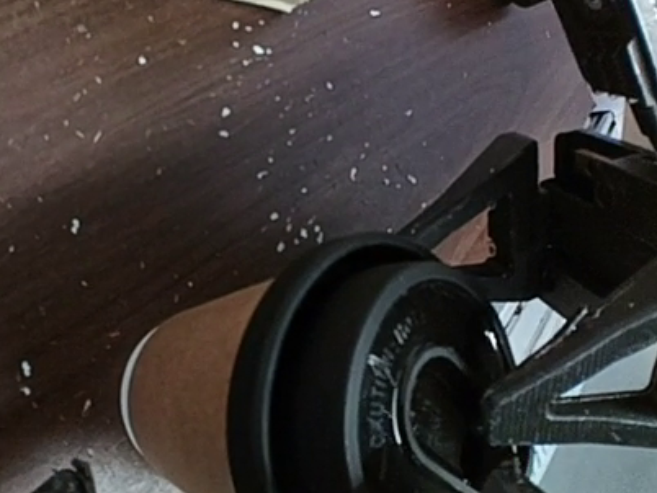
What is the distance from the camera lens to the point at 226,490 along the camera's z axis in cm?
9.9

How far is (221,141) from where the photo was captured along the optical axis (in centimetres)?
21.8

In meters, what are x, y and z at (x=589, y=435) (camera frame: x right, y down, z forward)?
(0.068, 0.049, 0.126)

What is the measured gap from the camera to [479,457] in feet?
0.406

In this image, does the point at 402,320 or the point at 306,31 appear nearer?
the point at 402,320

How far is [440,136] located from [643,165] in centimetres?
18.5

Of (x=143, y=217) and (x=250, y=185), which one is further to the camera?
(x=250, y=185)

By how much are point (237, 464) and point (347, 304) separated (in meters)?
0.037

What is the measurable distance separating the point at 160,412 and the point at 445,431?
0.223 feet

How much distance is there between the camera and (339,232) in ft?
0.841

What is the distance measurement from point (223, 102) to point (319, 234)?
2.87 inches

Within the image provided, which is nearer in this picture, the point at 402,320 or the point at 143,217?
the point at 402,320

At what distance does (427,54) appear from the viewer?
0.340 metres

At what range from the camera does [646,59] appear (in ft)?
0.402

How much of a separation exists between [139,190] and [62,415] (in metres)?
0.084

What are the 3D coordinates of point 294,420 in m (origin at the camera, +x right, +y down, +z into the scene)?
(-0.006, 0.032, 0.097)

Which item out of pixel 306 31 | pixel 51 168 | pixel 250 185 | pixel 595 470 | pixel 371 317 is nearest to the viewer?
pixel 371 317

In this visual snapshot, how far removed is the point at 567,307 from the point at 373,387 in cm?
13.2

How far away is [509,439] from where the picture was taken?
12.0cm

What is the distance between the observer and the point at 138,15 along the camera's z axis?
0.651ft

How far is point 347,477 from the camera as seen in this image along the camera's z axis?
91mm

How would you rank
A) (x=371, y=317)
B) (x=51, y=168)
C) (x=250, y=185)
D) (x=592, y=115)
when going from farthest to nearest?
(x=592, y=115) > (x=250, y=185) > (x=51, y=168) > (x=371, y=317)

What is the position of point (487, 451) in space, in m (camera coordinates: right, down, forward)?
(0.040, 0.050, 0.125)
